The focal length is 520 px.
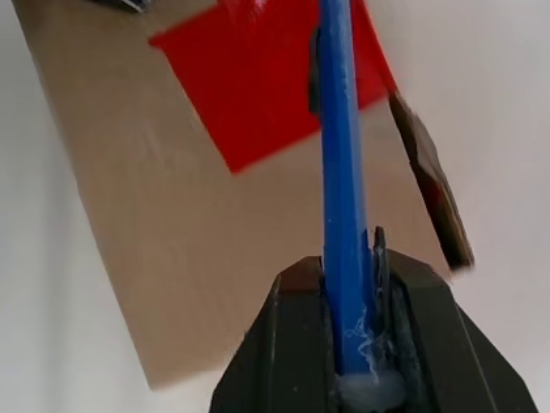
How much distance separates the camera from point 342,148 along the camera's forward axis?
0.082 m

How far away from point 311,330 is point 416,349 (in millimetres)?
14

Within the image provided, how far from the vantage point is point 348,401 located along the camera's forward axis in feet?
0.216

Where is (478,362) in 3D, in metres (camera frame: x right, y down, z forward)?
(0.026, 0.020, 0.063)

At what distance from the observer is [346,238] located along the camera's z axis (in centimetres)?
7.6

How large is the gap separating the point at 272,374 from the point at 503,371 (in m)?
0.029

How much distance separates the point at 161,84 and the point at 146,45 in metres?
0.012

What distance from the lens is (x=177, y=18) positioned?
0.146 meters

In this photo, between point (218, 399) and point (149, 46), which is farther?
point (149, 46)

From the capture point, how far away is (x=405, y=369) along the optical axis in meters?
0.066

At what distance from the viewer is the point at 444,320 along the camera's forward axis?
6.8cm

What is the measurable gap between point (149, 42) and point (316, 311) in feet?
0.344

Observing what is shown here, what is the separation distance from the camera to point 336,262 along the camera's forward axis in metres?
0.075

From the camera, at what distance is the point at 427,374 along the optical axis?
0.196 feet

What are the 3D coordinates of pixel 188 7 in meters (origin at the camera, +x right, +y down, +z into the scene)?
(-0.023, -0.055, 0.146)

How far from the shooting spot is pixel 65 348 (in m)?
0.228

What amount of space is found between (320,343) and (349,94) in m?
0.044

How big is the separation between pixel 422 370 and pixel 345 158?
1.38 inches

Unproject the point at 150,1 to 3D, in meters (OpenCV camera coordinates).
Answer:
(-0.034, -0.057, 0.148)
